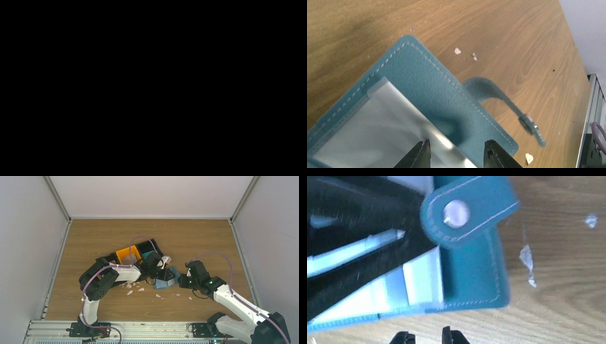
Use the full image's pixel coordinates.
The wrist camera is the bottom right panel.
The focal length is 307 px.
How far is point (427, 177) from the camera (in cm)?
15.9
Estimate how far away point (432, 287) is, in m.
0.15
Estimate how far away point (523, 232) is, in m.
0.17
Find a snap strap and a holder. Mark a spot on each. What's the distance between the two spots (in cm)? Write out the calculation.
Snap strap: at (469, 206), depth ~ 10.0 cm
Holder: at (477, 265), depth ~ 13.6 cm
Gap across the image ~ 2.3 cm
Depth gap = 13.6 - 10.0 = 3.6 cm
Straight-line distance = sqrt(gap across the image**2 + depth gap**2) = sqrt(2.3**2 + 3.6**2) = 4.3 cm
